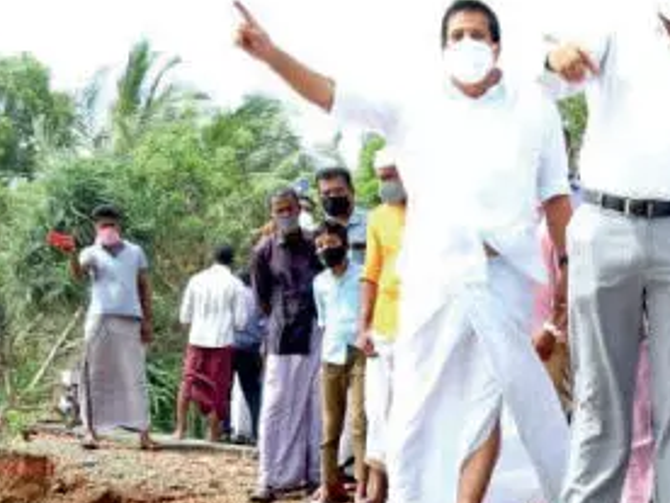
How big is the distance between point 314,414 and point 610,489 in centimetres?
419

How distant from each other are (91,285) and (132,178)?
42.0ft

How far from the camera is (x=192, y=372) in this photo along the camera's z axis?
11.8 m

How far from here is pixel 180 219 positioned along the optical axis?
2425cm

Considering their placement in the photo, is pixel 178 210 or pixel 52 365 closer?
pixel 52 365

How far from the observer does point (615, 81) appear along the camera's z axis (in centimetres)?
410

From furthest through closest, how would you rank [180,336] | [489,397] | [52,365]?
[180,336]
[52,365]
[489,397]

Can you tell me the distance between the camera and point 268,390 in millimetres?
8167

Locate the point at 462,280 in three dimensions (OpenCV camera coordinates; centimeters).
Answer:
(41, 9, 457)

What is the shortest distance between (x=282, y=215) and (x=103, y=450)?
3.11 meters

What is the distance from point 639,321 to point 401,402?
0.98m

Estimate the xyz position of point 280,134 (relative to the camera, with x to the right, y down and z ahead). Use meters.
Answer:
(-1.07, -2.39, 30.14)

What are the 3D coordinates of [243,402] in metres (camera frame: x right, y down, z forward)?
(-0.80, 1.35, 12.77)

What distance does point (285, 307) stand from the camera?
8.35 meters

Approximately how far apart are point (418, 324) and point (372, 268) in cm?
175

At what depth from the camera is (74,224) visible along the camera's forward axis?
21200mm

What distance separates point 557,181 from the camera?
15.6 feet

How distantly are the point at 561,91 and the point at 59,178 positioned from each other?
1808cm

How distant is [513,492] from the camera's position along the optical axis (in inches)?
191

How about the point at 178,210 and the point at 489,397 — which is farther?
the point at 178,210

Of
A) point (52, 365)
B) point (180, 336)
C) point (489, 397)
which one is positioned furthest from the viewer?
point (180, 336)

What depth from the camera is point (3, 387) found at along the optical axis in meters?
12.8
